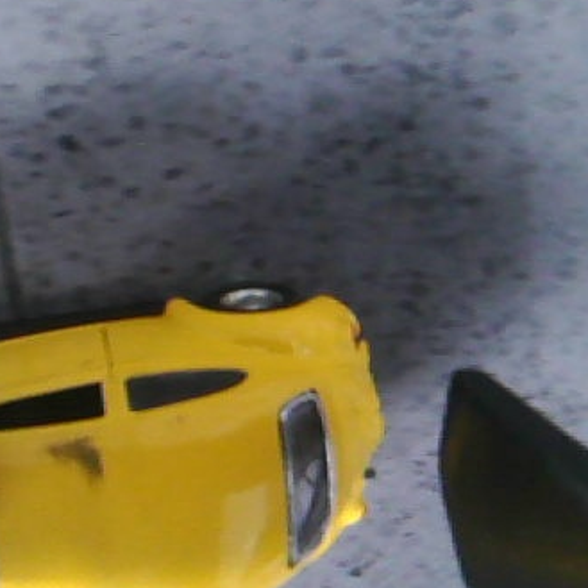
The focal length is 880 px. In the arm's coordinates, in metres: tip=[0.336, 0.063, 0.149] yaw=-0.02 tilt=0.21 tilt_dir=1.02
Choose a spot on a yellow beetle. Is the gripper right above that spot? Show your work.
Yellow beetle: at (152, 467)
Going straight down, the gripper lands at: (208, 451)
Error right in the image: about -0.008 m
Error up in the image: about 0.001 m
Image right, in the arm's axes = (cos(yaw), sin(yaw)) = (cos(-0.02), sin(-0.02)) = (1.000, -0.020)
Image up, in the arm's axes = (-sin(yaw), cos(yaw)) = (0.020, 1.000)
Move = error right * image right + error up * image up = -0.008 * (1.000, -0.020) + 0.001 * (0.020, 1.000) = (-0.008, 0.001) m
Target = tip + move = (0.336, 0.063) + (-0.008, 0.001) = (0.328, 0.064) m
Distance to move = sqrt((-0.008)^2 + 0.001^2) = 0.008 m
Lined up (within 0.02 m)? 0.008 < 0.02, so yes
